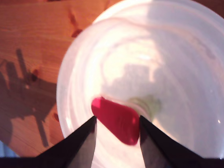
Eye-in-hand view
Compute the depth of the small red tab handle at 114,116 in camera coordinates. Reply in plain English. Along the camera's viewing axis, the small red tab handle at 114,116 is 14.1 centimeters out.
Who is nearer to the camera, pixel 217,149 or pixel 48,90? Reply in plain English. Between pixel 217,149 and pixel 48,90, the one closer to the camera is pixel 217,149.
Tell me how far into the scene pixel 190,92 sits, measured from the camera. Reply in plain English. The camera is separated from pixel 190,92 by 16.4 centimeters.
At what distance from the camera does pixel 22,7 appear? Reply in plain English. The range from the camera to pixel 22,7 is 31.1 centimeters.
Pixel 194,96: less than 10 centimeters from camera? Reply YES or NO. NO.
